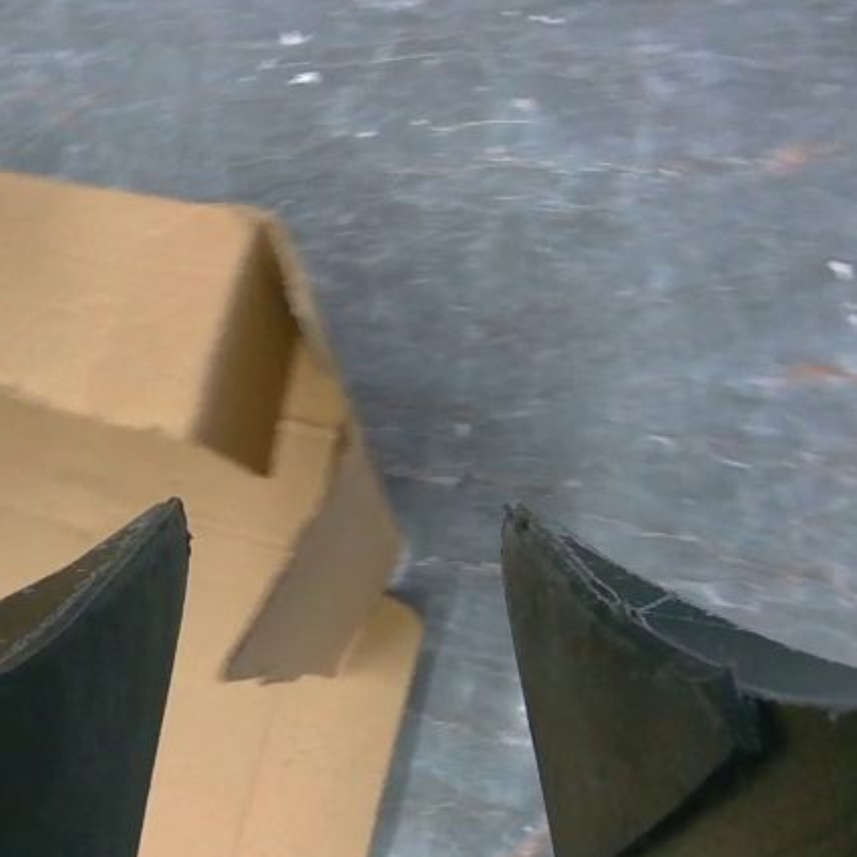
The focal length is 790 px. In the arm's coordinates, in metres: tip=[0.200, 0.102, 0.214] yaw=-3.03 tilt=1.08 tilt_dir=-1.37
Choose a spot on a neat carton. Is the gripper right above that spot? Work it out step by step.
Neat carton: at (51, 355)
Where the gripper would land: (425, 555)
Offset right in the picture ≈ -0.081 m
Offset up in the picture ≈ 0.046 m
Picture right, in the arm's axes = (cos(yaw), sin(yaw)) = (cos(-3.03), sin(-3.03)) = (-0.994, -0.111)
Picture up, in the arm's axes = (-sin(yaw), cos(yaw)) = (0.111, -0.994)
Move = offset right × picture right + offset up × picture up = -0.081 × (-0.994, -0.111) + 0.046 × (0.111, -0.994) = (0.086, -0.037) m
Target = tip + move = (0.200, 0.102) + (0.086, -0.037) = (0.286, 0.065) m
Distance to move = √(0.086² + (-0.037)²) = 0.094 m
Lined up (within 0.02 m)? 0.094 ≥ 0.02, so no
